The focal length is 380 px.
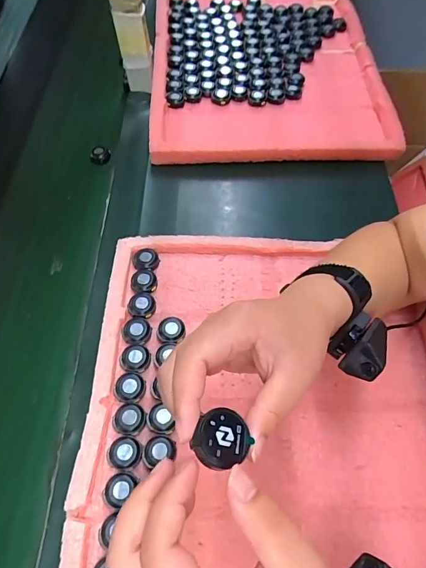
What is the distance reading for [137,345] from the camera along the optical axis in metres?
0.403

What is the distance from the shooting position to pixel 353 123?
25.18 inches

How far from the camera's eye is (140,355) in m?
0.395

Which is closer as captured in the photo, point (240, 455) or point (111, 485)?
point (240, 455)

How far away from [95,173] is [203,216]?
0.193 m

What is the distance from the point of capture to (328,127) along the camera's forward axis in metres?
0.634

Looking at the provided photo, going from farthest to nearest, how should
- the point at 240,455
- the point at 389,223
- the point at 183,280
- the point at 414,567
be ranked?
the point at 183,280, the point at 389,223, the point at 414,567, the point at 240,455

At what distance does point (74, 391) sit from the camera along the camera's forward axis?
0.409 meters

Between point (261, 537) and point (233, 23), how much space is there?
34.23 inches

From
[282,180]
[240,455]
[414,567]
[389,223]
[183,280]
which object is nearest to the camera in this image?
[240,455]

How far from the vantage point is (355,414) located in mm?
379

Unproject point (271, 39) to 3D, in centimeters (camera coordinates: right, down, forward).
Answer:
(11.1, -46.7, 73.5)

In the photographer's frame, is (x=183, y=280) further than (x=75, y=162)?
No

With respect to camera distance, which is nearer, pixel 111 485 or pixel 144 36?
pixel 111 485

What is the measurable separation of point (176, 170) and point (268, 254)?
0.210 meters

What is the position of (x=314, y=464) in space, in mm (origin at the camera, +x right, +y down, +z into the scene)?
(95, 171, 355)

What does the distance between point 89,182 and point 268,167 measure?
0.272 meters

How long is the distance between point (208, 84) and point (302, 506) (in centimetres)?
62.4

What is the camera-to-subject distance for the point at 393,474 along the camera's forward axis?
353mm

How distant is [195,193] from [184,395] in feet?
1.330

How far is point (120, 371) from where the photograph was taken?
15.55 inches

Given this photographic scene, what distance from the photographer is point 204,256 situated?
477mm

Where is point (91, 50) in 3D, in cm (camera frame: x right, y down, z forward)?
(-18.5, -35.3, 59.0)
